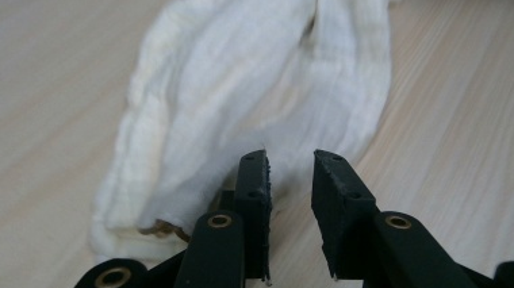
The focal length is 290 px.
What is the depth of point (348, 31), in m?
0.21
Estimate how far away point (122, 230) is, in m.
0.14
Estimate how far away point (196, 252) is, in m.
0.06
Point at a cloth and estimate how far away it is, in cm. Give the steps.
Location: (249, 81)
Opposite edges: (119, 128), (376, 128)
Apparent size = 376 - 119 = 257 px
Physical size: about 15.7 cm
Distance from the camera = focal length * physical size / apparent size = 290 * 15.7 / 257 = 17.7 cm
